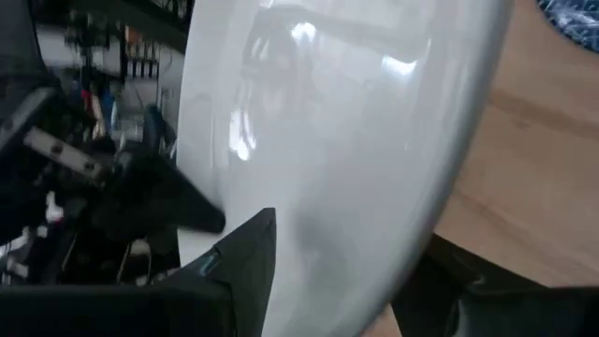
What is the distance between the camera and point (514, 169)?
Answer: approx. 289 mm
What is the distance between the camera and point (581, 57)?
Answer: approx. 246 mm
What is the distance between the camera and point (497, 118)?
Answer: approx. 298 mm
What is the distance between the camera and point (401, 304)?
Answer: approx. 87 mm
What is the distance between the camera and point (69, 243)?
Answer: approx. 216 mm
What is the distance between the camera and point (36, 264)?
Answer: approx. 208 mm
How far away from the viewer does point (547, 173) sit?
Answer: approx. 268 mm
If you measured straight from point (547, 173) to point (497, 118) with a ruler, what would you get?
Answer: approx. 67 mm
